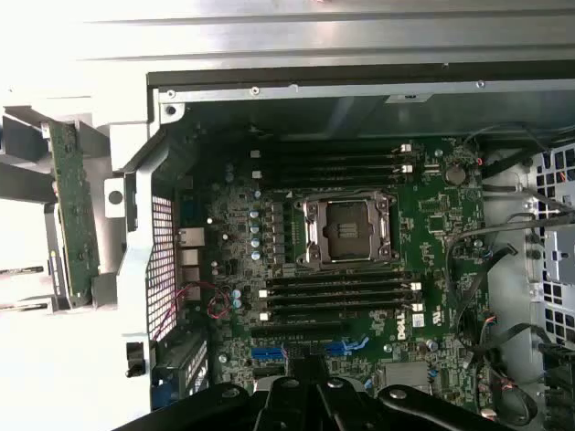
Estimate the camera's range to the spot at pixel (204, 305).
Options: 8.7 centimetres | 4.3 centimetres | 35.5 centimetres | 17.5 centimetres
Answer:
35.5 centimetres
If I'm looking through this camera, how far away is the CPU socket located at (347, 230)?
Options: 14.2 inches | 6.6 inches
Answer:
14.2 inches
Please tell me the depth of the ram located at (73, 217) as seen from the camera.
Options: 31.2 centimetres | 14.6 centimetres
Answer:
31.2 centimetres
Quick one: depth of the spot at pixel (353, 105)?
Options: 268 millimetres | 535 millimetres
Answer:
268 millimetres
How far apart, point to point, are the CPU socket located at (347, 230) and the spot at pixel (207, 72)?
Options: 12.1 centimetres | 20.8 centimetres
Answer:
20.8 centimetres
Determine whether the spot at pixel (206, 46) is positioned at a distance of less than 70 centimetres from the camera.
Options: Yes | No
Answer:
Yes
